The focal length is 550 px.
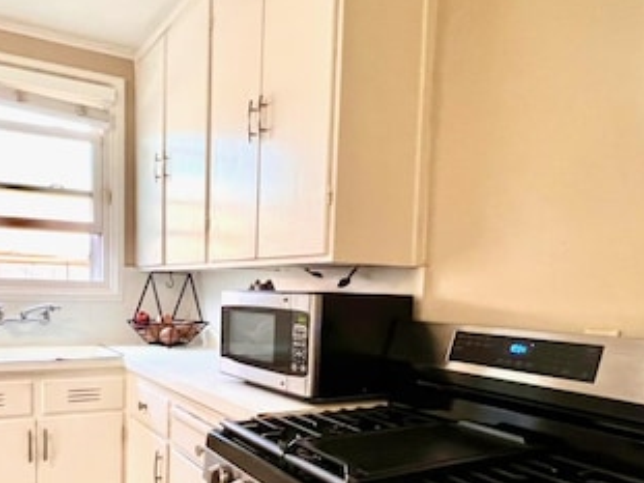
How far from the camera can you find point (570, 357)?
1.22m

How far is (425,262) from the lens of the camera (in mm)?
1737

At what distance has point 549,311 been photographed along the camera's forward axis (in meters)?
1.41

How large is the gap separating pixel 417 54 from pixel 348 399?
1.00 meters

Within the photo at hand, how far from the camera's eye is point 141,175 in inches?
111

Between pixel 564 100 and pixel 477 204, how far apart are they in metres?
0.30

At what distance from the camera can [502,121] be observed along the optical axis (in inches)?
62.2

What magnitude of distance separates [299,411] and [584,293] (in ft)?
2.36

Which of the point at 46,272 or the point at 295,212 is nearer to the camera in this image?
the point at 295,212

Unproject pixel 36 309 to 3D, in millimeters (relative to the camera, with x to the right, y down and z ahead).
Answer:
(-1424, 336, 2554)

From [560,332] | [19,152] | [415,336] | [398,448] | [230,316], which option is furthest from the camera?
[19,152]

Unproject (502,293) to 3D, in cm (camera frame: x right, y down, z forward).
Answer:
(45, 15, 152)

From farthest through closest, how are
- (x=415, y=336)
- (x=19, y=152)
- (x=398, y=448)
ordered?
(x=19, y=152)
(x=415, y=336)
(x=398, y=448)

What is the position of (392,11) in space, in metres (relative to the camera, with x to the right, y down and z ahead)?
(0.17, -0.61, 1.71)

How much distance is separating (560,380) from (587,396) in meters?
0.06

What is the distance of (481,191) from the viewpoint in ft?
5.27

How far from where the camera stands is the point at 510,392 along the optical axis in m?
1.28

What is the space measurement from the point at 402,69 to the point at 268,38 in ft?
1.51

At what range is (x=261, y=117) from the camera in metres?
1.88

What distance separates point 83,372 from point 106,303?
0.69 meters

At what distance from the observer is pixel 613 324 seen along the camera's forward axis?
129 centimetres

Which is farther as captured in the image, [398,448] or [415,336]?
[415,336]

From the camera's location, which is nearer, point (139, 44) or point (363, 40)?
point (363, 40)
